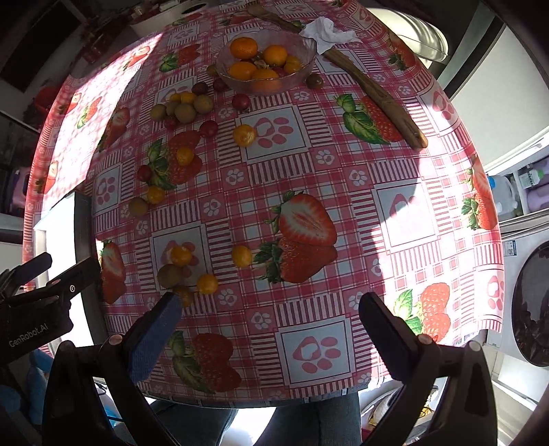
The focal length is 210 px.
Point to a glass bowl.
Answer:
[309, 46]

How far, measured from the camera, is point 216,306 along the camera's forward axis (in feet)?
0.666

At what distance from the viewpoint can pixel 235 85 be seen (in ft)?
0.638

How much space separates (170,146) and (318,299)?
9.83 inches

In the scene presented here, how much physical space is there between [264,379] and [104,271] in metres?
0.249

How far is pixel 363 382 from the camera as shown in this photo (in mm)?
169

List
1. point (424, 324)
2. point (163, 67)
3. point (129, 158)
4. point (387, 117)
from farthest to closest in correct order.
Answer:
point (163, 67) → point (129, 158) → point (387, 117) → point (424, 324)

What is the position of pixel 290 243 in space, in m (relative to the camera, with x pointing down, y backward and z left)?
(0.008, -0.202, -0.020)

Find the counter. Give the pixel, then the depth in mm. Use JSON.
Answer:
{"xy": [343, 192], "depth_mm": 201}

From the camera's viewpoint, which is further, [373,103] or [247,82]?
[373,103]

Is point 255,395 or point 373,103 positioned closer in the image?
point 255,395

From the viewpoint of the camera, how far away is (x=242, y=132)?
200 millimetres

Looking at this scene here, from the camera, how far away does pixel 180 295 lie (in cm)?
19.1

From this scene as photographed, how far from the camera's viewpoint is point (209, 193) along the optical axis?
21.7 cm

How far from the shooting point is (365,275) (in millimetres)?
190

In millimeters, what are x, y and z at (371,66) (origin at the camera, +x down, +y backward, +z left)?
(-254, -215, -154)

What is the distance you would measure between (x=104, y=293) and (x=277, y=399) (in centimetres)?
26.2

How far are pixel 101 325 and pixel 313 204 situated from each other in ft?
1.053

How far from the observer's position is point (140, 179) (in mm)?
220
